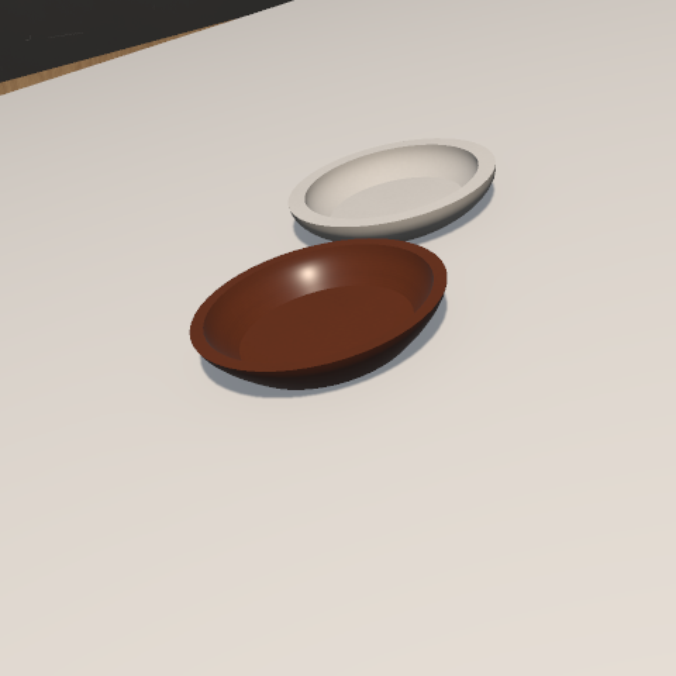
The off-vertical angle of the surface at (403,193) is 90 deg.
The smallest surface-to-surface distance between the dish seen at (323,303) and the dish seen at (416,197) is 7 millimetres.
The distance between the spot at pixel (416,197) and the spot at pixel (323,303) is 51 millimetres.
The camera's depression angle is 29 deg.
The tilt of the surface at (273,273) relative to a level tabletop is 59 deg.
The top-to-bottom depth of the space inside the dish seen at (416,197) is 7 millimetres.
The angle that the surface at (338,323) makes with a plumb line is 90 deg.
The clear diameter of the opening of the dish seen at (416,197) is 43 millimetres.
